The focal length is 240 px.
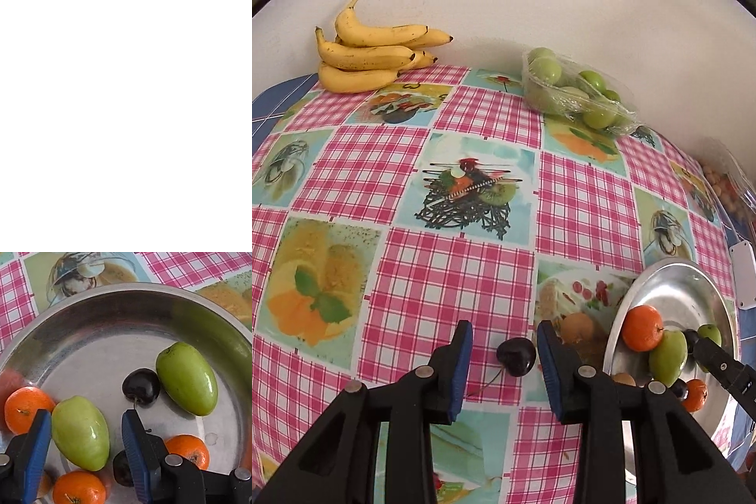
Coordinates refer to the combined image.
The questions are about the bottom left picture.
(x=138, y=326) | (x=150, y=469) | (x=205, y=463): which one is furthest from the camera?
(x=138, y=326)

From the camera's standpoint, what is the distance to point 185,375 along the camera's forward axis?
0.512 feet

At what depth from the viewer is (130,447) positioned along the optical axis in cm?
10.1

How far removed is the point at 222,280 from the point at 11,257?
0.24 metres

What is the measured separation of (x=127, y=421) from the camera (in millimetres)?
108

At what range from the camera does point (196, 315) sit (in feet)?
0.58

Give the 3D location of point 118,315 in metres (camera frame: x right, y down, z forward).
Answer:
(-0.006, -0.051, 0.191)

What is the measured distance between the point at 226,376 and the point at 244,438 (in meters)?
0.05

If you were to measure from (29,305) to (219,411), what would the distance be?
0.660 feet

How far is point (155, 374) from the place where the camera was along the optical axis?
0.569 feet

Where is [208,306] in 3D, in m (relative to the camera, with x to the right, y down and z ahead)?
(0.064, -0.052, 0.167)

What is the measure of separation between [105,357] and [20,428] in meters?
0.09

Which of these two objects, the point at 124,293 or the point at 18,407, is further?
the point at 124,293

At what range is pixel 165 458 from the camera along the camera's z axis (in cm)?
8.3

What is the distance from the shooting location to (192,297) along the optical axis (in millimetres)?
169

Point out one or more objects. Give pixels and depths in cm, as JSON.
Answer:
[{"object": "green fruit", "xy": [80, 432], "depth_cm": 14.7}]

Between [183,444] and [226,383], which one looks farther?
[226,383]

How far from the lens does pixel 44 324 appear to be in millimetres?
173
